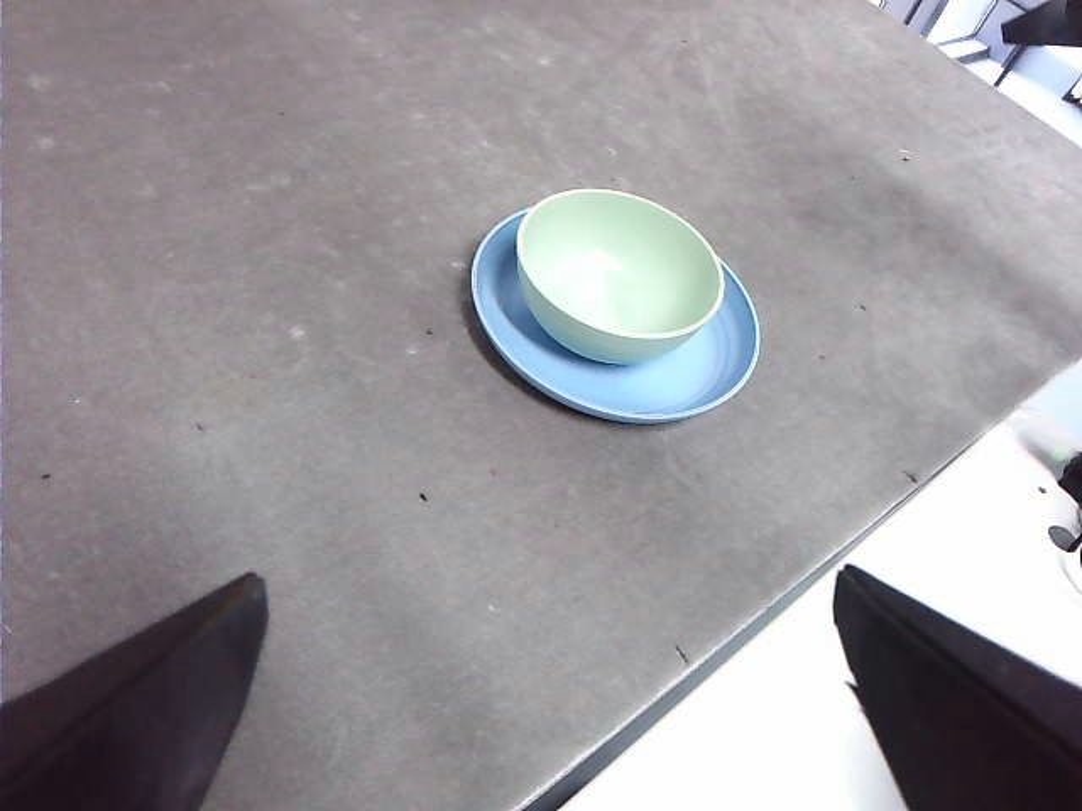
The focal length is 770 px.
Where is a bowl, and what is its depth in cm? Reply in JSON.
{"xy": [621, 279], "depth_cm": 54.6}
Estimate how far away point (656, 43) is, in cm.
81.7
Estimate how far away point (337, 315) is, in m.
0.48
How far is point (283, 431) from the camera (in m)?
0.42
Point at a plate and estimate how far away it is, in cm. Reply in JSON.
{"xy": [694, 379], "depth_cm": 50.7}
